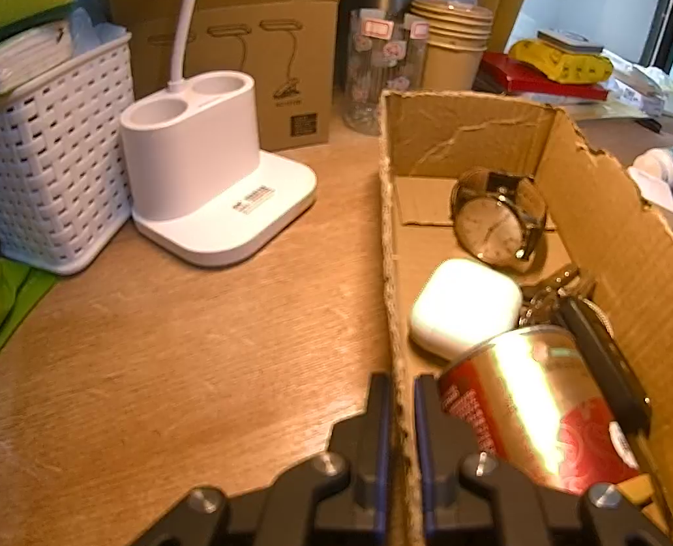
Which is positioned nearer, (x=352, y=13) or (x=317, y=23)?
(x=317, y=23)

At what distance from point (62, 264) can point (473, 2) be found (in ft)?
1.432

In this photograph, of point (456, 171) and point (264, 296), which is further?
point (456, 171)

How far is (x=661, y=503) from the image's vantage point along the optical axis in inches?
4.09

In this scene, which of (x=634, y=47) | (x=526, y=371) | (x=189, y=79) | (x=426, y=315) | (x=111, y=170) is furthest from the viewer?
(x=634, y=47)

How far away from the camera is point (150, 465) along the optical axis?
0.134 meters

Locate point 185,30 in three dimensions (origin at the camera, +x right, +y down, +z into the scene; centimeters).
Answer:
(-9.2, -13.8, 18.8)

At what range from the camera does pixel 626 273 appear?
0.519ft

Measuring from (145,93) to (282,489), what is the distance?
0.267 metres

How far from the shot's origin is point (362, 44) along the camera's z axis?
0.914 feet

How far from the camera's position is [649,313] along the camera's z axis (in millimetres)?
139

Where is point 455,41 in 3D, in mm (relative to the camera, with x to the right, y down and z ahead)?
(94, -200, 290)

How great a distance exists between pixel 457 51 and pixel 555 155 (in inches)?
5.43

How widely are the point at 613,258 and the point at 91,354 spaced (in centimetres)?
26.9

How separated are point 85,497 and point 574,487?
173 mm

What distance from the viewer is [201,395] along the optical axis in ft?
0.520

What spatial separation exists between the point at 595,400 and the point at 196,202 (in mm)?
220

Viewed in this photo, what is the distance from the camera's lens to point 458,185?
0.225 meters

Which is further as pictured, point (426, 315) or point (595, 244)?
point (595, 244)

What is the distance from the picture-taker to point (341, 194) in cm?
26.3

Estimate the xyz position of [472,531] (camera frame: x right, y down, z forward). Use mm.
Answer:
(24, 50, 62)

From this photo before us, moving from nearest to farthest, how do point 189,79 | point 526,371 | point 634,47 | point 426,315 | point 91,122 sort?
1. point 526,371
2. point 426,315
3. point 91,122
4. point 189,79
5. point 634,47

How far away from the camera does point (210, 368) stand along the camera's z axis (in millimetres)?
168
